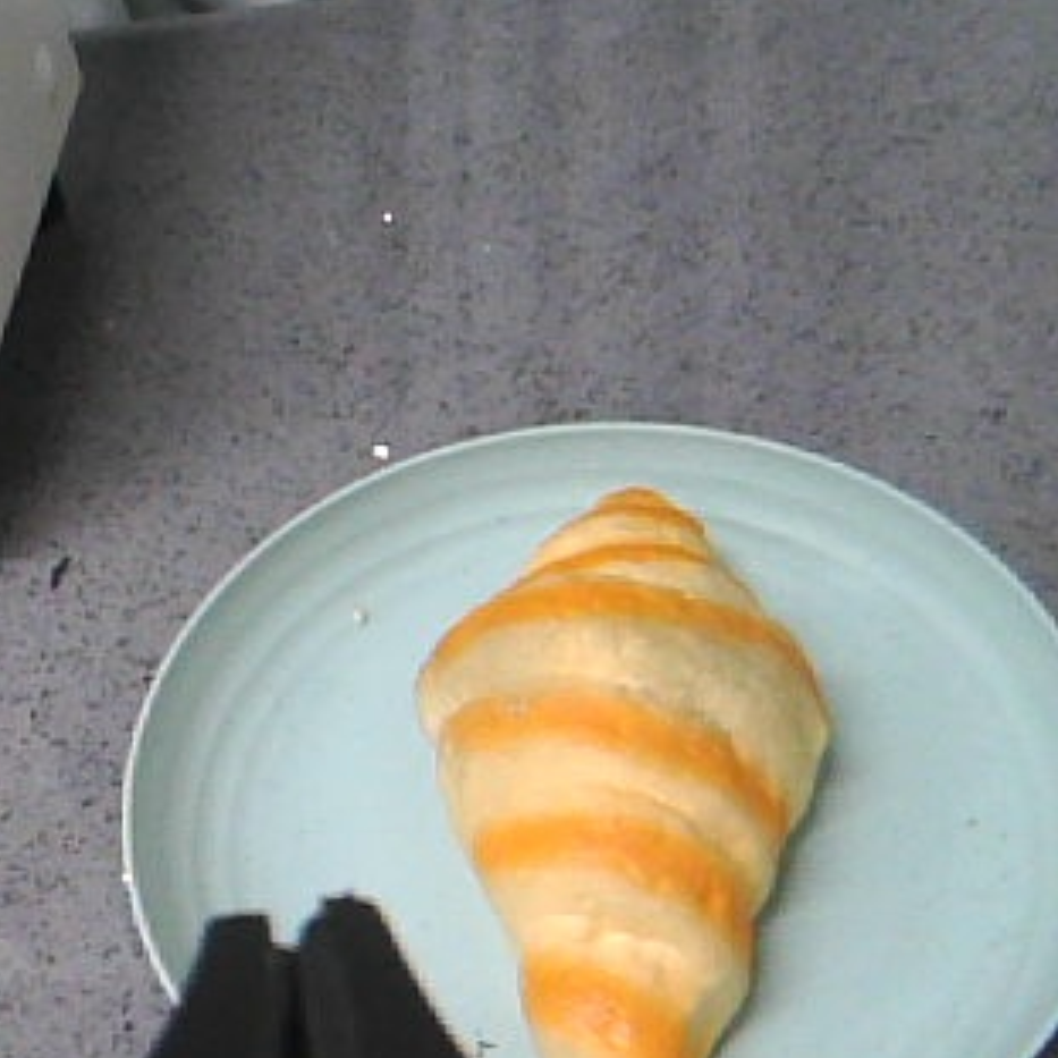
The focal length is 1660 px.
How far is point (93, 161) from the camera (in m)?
0.58
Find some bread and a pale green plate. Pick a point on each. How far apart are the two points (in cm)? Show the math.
Bread: at (620, 716), depth ≈ 32.3 cm
Pale green plate: at (947, 903), depth ≈ 33.2 cm
Gap in the image plane ≈ 7.6 cm
Depth gap = 33.2 − 32.3 = 0.9 cm
Total distance = √(gap in the image plane² + depth gap²) = √(7.6² + 0.9²) = 7.7 cm
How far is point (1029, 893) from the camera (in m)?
0.33
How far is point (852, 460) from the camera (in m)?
0.42
